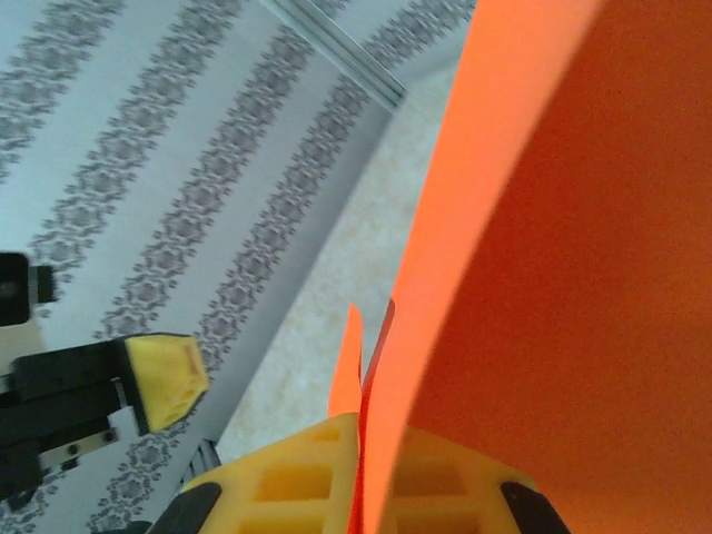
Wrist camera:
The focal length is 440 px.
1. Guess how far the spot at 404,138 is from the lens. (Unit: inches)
The z-distance from the camera to the spot at 404,138 is 27.4in.
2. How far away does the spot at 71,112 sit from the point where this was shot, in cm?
Relative to the camera, the spot at 71,112 sits at a depth of 63.3cm.
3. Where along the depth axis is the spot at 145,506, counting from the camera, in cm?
The spot at 145,506 sits 71.4cm from the camera.
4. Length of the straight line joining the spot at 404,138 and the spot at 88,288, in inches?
The real-world distance between the spot at 404,138 and the spot at 88,288 is approximately 21.2in.
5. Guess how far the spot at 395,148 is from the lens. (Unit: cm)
Relative to the camera, the spot at 395,148 sits at a depth of 70.5cm.
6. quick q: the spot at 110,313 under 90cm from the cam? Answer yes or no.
Yes.
